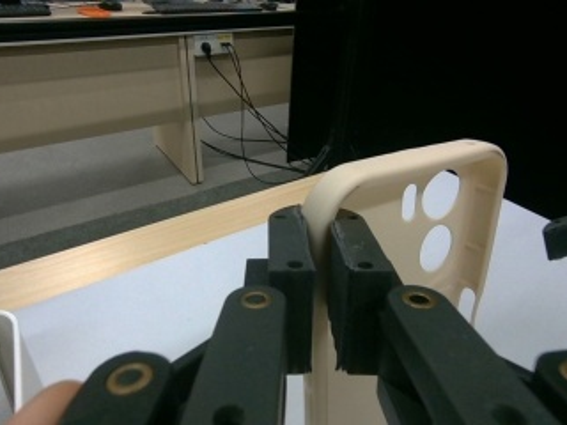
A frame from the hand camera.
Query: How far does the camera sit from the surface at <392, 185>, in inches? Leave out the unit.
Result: 5.7
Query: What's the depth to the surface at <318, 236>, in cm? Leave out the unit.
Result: 10.4
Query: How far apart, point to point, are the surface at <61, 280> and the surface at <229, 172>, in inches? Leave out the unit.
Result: 62.9
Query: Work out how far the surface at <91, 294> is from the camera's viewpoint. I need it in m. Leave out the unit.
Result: 0.367
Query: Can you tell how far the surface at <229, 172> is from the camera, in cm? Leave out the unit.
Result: 198.6
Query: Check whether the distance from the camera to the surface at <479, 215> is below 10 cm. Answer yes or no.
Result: No.
